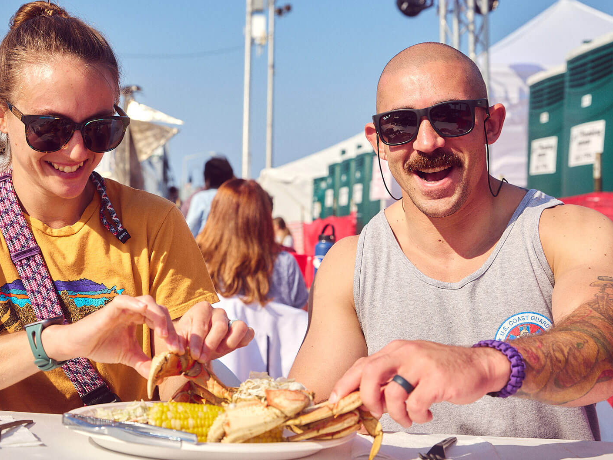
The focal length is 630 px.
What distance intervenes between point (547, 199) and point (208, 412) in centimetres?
146

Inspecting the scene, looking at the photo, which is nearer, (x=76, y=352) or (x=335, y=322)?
(x=76, y=352)

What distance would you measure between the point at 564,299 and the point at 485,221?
433mm

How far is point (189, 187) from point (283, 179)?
34714 millimetres

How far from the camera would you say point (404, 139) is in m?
2.04

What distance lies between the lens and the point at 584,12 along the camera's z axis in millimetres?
18070

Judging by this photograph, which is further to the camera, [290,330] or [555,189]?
[555,189]

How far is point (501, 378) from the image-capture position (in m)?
1.24

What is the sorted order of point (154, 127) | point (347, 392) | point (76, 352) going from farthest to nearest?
point (154, 127), point (76, 352), point (347, 392)

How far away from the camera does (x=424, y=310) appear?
210 cm

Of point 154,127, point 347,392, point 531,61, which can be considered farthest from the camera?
point 531,61

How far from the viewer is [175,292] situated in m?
2.14

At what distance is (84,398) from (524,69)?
13.6 metres

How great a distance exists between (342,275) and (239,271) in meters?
2.15

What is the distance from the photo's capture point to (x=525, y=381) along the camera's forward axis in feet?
4.20

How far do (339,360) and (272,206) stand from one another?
3.16 meters

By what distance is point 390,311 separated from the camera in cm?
213

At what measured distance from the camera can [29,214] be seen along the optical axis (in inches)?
82.2

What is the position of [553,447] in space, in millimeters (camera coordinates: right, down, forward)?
(549, 486, 1434)

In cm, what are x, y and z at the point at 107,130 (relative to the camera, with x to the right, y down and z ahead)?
(-62, -31, 192)

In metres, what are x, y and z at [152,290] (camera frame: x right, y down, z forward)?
(-0.54, 0.21, 2.17)

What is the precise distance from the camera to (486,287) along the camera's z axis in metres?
2.06
